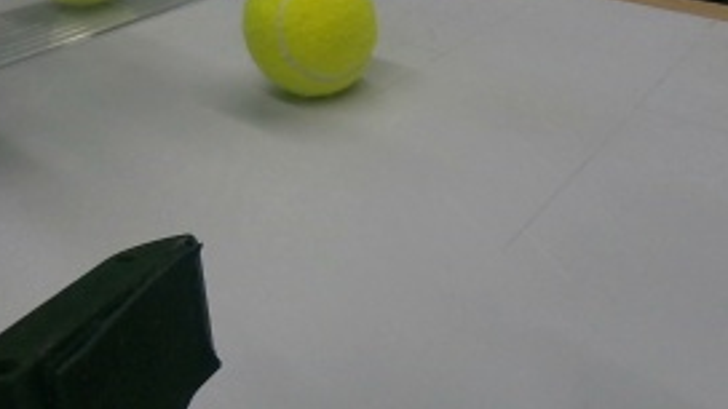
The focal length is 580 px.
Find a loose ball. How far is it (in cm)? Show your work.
Pixel: (311, 25)
Edge pixels: (244, 26), (376, 26)
Apparent span = 376 - 244 = 132 px
Real span ≈ 6.2 cm
Depth = focal length * real span / apparent span = 580 * 6.2 / 132 = 27.2 cm
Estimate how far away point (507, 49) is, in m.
0.350
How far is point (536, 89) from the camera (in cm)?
30.9
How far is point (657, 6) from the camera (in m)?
0.441
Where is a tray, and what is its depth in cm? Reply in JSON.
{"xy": [38, 30], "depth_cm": 37.0}
